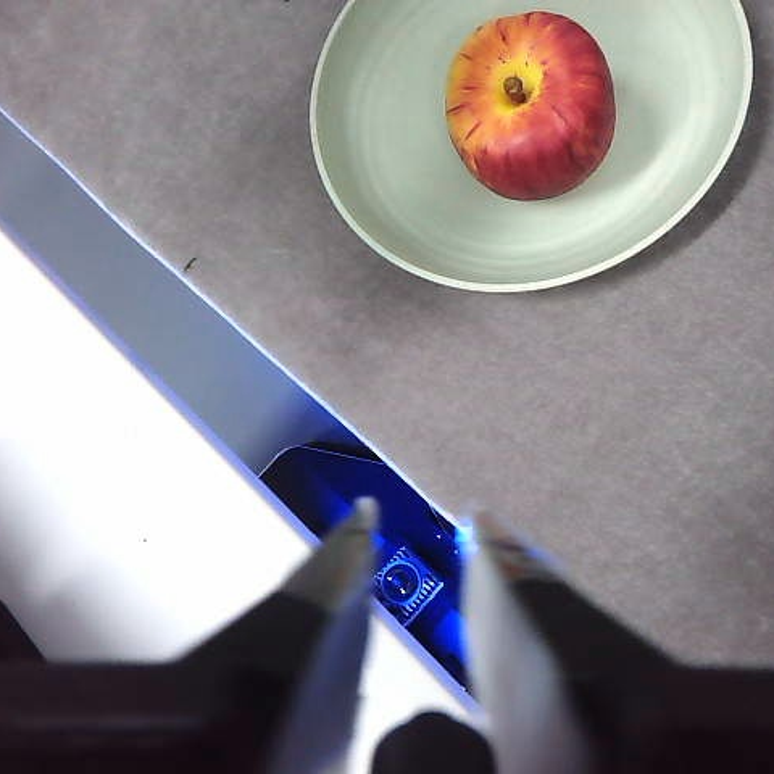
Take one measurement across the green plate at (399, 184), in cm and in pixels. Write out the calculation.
Physical size ≈ 19.1 cm
Edges: (313, 145), (732, 145)
Apparent size = 732 - 313 = 419 px
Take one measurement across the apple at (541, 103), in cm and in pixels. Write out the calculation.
Physical size ≈ 6.7 cm
Edges: (446, 121), (613, 91)
Apparent size = sqrt((613 - 446)^2 + (121 - 91)^2) = 170 px
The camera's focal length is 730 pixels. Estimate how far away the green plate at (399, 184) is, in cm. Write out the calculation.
Depth = focal length * physical size / apparent size = 730 * 19.1 / 419 = 33.3 cm
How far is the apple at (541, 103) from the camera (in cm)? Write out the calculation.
Depth = focal length * physical size / apparent size = 730 * 6.7 / 170 = 28.8 cm
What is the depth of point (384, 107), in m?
0.378
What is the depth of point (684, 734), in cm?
5.4
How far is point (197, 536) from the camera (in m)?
0.348
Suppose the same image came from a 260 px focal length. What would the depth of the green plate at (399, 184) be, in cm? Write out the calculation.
Depth = focal length * physical size / apparent size = 260 * 19.1 / 419 = 11.9 cm
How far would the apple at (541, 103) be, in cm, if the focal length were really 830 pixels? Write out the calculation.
Depth = focal length * physical size / apparent size = 830 * 6.7 / 170 = 32.7 cm
